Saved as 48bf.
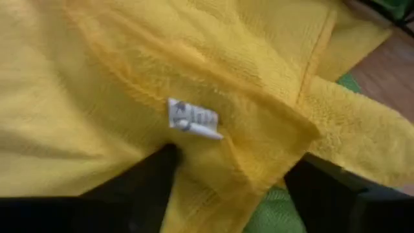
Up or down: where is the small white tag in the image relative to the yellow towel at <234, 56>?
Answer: down
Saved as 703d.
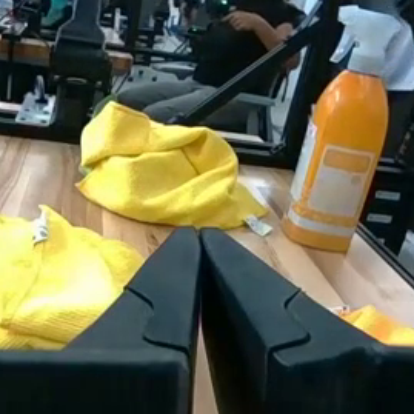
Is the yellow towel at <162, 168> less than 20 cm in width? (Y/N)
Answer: Y
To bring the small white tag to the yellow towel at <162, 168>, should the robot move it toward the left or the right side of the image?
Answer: left
